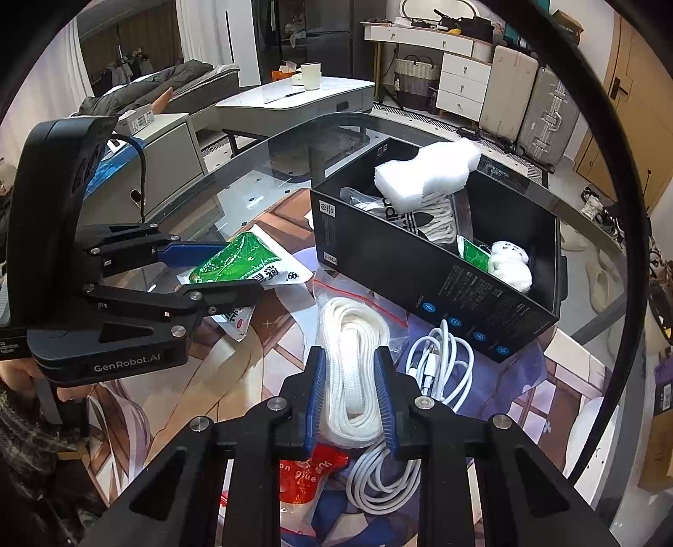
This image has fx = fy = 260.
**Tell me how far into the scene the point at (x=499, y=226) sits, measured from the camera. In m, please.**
0.207 m

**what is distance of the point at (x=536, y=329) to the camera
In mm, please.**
123 mm

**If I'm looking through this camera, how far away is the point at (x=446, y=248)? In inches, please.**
8.4 in

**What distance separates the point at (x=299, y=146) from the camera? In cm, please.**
41.0 cm

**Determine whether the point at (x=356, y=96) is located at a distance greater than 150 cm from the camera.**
no

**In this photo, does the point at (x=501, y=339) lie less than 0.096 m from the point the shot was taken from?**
no

